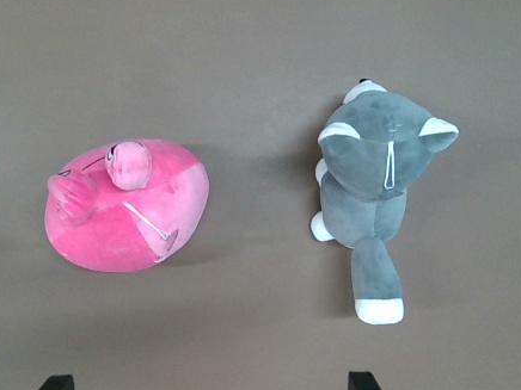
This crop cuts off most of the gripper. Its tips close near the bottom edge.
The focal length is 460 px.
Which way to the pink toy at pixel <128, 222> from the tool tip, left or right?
Left.
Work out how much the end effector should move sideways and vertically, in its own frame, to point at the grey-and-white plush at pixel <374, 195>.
Right: 15.2 cm, then up: 4.1 cm.
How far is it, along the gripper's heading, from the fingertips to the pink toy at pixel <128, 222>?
Approx. 30.8 cm.
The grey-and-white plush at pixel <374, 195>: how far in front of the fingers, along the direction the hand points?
Approx. 32.8 cm.
